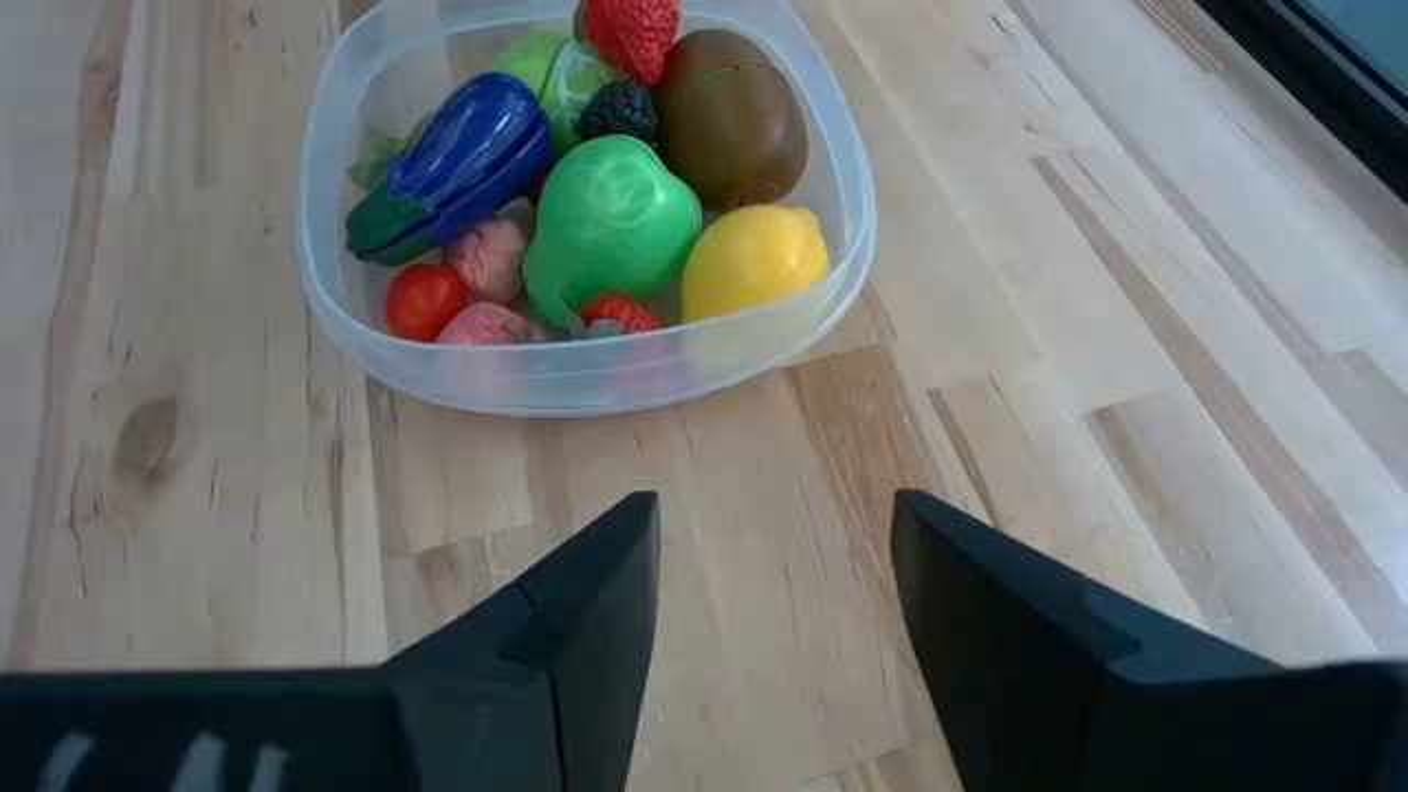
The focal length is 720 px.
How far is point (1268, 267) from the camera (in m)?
0.269
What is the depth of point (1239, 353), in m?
0.249
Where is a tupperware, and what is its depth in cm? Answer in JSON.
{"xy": [584, 355], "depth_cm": 19.9}
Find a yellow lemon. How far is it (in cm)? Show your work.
Location: (753, 262)
Edge pixels: (680, 278), (821, 235)
Size in pixels = √((821 - 680)² + (278 - 235)²) = 147 px
Actual size ≈ 4.4 cm
Depth = focal length × actual size / size in pixels = 720 × 4.4 / 147 = 21.6 cm
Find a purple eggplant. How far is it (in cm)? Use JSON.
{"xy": [452, 159], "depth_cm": 20.6}
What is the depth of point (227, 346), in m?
0.233
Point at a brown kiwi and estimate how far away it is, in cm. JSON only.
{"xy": [731, 115], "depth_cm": 22.6}
